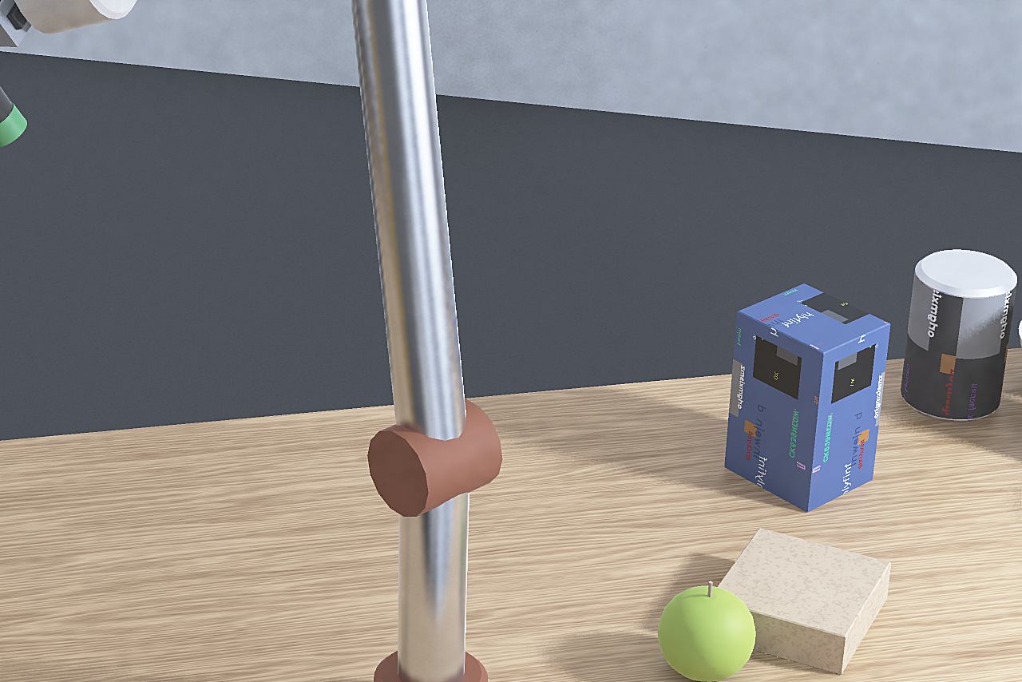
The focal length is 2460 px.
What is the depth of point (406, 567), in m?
1.412
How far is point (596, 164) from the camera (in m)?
4.305
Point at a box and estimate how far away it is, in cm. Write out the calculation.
Position in the image: (808, 597)
Edge pixels: (723, 578), (872, 620)
Size in the image = sqrt((872 - 723)^2 + (620 - 578)^2) = 155 px
Physical size: about 9.8 cm
Depth = focal length * physical size / size in the image = 2460 * 9.8 / 155 = 155.5 cm
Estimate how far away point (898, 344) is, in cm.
374.1
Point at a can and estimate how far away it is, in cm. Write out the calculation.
Position in the image: (958, 335)
Edge pixels: (945, 421), (969, 251)
Size in the image = sqrt((969 - 945)^2 + (421 - 251)^2) = 172 px
Physical size: about 12.7 cm
Depth = focal length * physical size / size in the image = 2460 * 12.7 / 172 = 181.6 cm
